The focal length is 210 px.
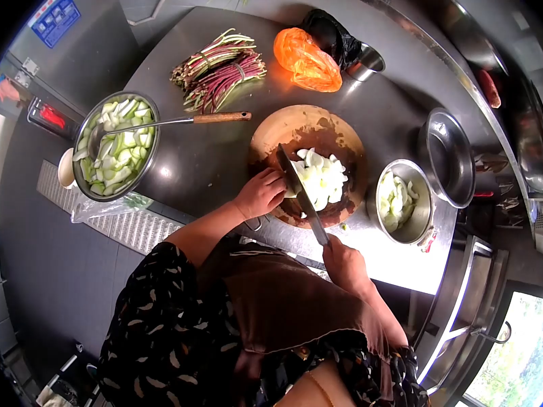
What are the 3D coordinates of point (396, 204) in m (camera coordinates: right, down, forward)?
(0.372, -0.001, 0.546)

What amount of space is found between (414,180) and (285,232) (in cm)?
44.6

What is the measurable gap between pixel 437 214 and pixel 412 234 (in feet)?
0.778

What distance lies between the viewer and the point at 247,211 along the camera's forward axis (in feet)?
1.406

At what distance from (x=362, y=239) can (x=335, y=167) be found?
24.0 centimetres

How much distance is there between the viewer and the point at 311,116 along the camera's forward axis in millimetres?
522

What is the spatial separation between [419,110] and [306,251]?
2.523 ft

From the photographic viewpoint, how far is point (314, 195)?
0.490 meters

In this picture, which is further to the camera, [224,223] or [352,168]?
[352,168]

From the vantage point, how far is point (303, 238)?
0.545 meters

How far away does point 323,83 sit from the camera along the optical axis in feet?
1.884

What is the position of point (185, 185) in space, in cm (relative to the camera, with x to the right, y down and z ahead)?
(-22.1, -4.7, 50.2)

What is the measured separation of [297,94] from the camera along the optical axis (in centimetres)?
58.4

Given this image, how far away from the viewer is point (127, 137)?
0.379m

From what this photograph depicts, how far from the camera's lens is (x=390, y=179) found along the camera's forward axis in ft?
1.832

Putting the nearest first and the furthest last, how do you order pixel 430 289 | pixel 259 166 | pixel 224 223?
pixel 224 223 < pixel 259 166 < pixel 430 289

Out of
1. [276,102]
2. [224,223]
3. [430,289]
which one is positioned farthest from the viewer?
[430,289]

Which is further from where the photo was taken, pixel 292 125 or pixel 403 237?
pixel 403 237

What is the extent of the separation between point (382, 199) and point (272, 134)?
0.366 meters

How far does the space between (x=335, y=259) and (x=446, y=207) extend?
28.75 inches

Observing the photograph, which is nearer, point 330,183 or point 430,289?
point 330,183

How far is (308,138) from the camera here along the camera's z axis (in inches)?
20.34

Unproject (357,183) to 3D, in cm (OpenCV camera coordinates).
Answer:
(23.6, -5.7, 53.9)
